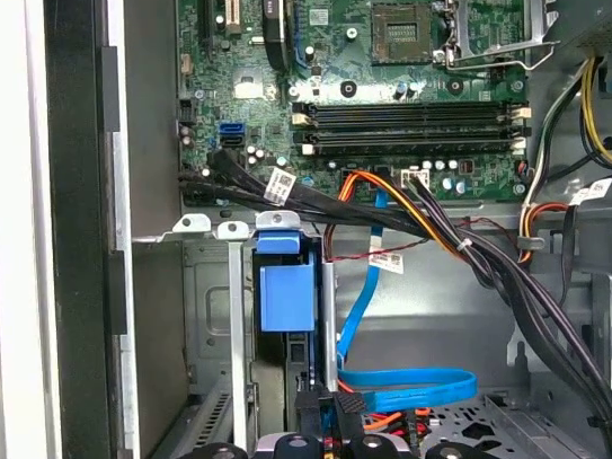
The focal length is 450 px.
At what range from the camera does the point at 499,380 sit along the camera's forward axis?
334mm

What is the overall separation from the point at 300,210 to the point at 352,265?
9.5 cm

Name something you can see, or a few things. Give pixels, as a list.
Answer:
- looping blue data cable (391,388)

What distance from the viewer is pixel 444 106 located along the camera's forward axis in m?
0.31

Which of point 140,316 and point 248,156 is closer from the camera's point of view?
point 140,316

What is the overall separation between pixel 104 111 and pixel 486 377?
312 mm

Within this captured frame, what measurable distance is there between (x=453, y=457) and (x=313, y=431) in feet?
0.13

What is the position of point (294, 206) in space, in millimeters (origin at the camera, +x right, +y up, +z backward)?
(-6, 13, -255)

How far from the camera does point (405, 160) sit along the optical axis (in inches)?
12.23

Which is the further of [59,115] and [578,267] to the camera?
[578,267]

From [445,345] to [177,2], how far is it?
0.32 metres

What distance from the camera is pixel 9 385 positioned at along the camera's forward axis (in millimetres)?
338

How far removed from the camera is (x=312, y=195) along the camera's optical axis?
0.817 ft

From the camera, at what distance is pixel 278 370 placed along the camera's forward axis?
0.599 feet

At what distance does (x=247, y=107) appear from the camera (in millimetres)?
318

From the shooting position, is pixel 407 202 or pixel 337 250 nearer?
pixel 407 202

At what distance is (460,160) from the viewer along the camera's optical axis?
311 mm

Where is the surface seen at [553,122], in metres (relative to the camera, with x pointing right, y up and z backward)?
(0.172, 0.074, -0.313)
